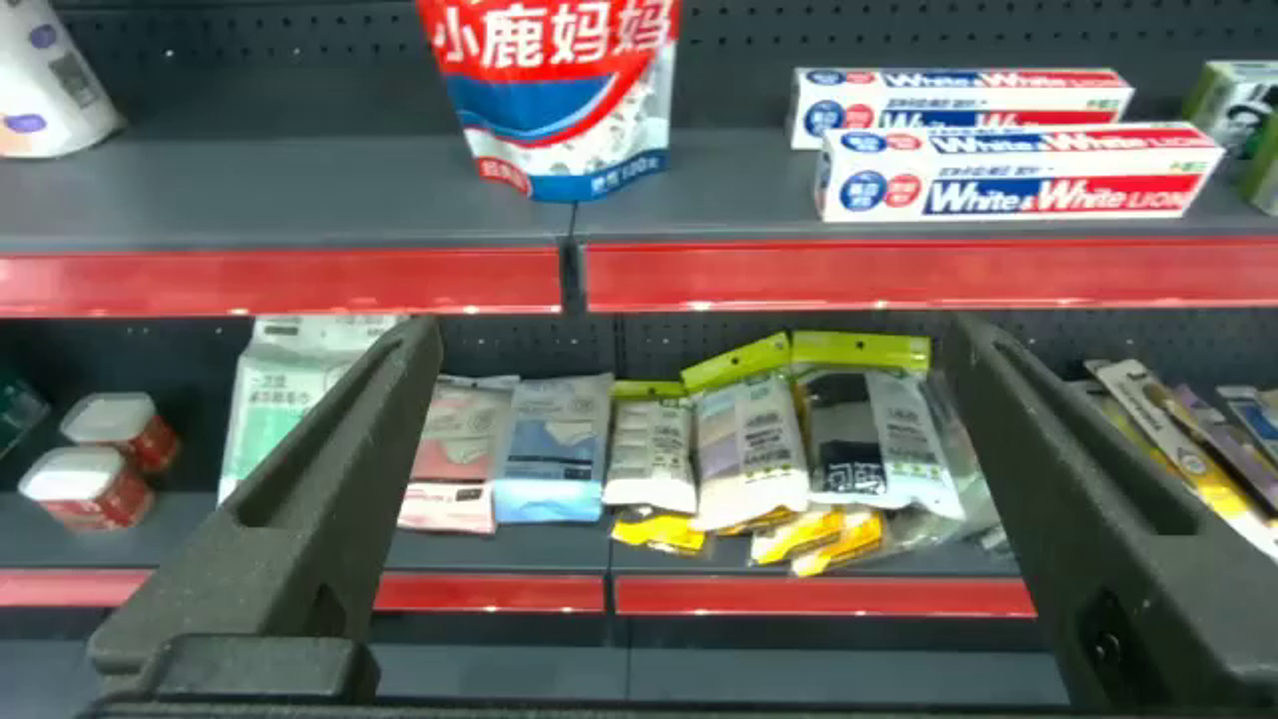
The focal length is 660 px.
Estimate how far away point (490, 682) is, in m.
0.979
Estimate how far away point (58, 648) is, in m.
1.000
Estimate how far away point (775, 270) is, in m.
0.392
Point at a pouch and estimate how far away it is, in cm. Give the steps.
Location: (550, 90)
Endpoints: (452, 101), (669, 101)
Apparent size = 669 − 452 = 217 px
Physical size ≈ 13.4 cm
Distance = focal length × physical size ÷ apparent size = 660 × 13.4 ÷ 217 = 40.8 cm
